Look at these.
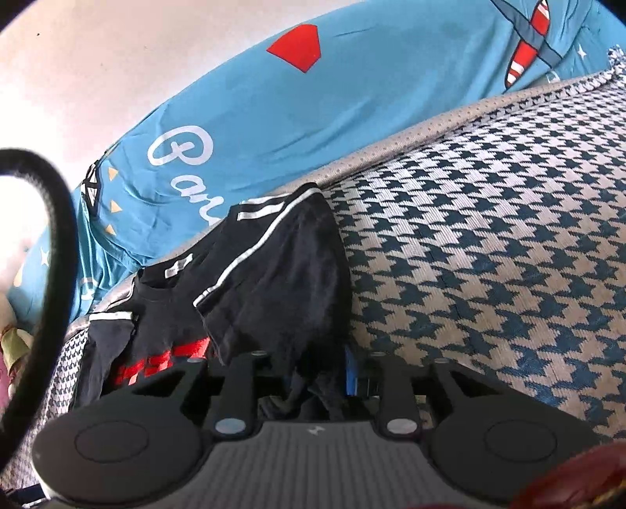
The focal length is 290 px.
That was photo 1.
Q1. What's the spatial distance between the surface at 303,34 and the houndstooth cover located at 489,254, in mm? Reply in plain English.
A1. About 275 millimetres, straight-line.

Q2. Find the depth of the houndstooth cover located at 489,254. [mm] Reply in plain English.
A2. Depth: 154 millimetres.

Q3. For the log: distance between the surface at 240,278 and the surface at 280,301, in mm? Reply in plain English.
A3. About 49 millimetres, straight-line.

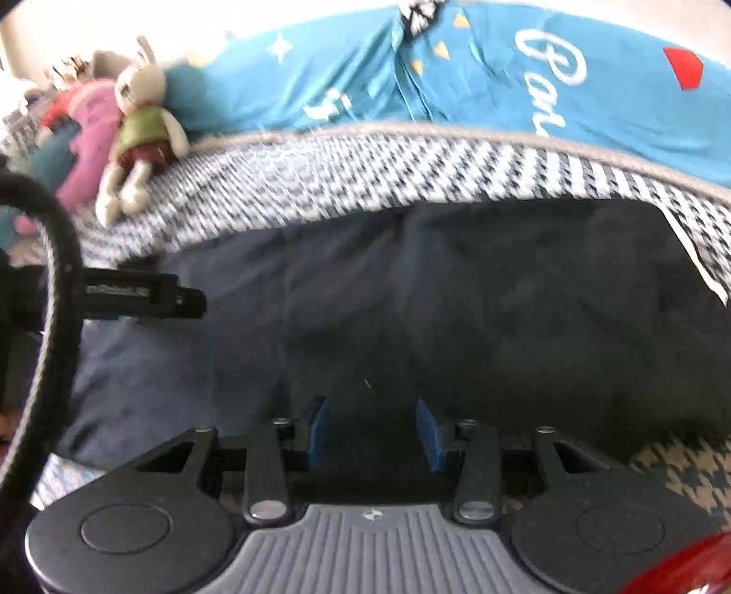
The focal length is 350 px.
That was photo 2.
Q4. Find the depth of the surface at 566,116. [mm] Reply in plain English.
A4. 309 millimetres or so.

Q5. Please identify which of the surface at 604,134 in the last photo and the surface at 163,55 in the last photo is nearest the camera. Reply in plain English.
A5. The nearer one is the surface at 604,134 in the last photo.

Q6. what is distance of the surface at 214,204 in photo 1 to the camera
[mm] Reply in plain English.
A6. The surface at 214,204 in photo 1 sits about 312 millimetres away.

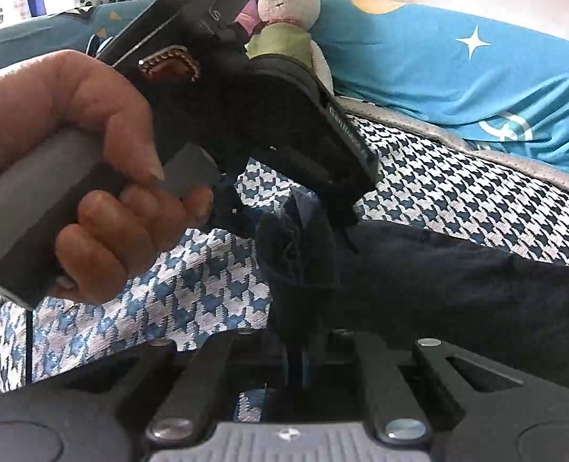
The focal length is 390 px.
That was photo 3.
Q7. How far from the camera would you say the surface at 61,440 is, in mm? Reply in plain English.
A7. 50 millimetres.

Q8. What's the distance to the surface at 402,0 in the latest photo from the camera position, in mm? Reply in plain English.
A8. Estimated at 565 millimetres.

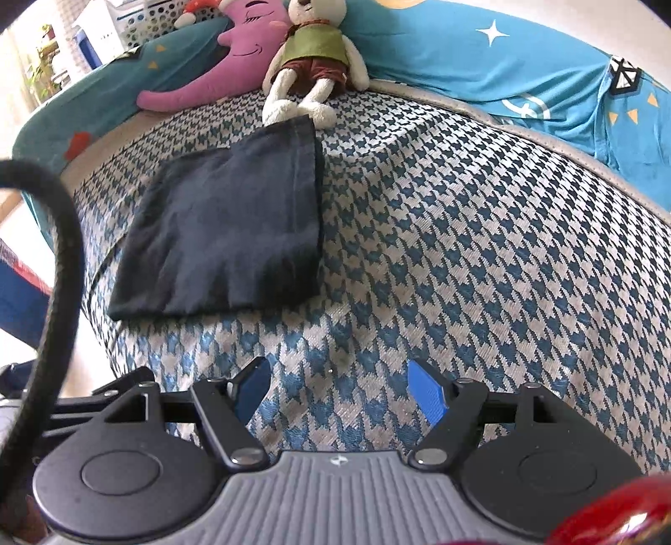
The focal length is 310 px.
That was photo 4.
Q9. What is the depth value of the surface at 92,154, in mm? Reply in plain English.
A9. Looks like 365 millimetres.

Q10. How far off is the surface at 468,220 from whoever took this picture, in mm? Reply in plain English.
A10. 250 millimetres.

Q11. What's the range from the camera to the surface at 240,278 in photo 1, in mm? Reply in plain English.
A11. Somewhere near 222 millimetres.

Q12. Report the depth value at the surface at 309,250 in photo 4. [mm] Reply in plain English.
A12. I'd say 211 millimetres.

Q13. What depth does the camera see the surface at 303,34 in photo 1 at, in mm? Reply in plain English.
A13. That's 232 millimetres.

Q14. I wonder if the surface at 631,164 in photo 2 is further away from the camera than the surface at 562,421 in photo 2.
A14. yes

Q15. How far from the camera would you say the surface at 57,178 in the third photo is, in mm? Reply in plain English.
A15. 117 millimetres from the camera.

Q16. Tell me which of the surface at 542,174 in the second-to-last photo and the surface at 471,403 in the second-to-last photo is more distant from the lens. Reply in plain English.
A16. It's the surface at 542,174 in the second-to-last photo.

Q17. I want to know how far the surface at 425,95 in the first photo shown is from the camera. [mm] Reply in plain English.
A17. Estimated at 254 millimetres.

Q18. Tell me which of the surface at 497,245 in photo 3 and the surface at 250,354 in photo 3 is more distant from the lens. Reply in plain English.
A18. It would be the surface at 497,245 in photo 3.

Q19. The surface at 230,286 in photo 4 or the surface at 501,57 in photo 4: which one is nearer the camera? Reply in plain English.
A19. It's the surface at 230,286 in photo 4.

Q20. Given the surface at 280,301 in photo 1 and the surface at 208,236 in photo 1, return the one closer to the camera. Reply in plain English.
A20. The surface at 280,301 in photo 1.

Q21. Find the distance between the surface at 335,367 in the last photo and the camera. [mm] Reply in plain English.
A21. 189 millimetres, roughly.

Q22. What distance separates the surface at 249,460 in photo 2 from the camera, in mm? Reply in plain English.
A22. The camera is 70 millimetres from the surface at 249,460 in photo 2.

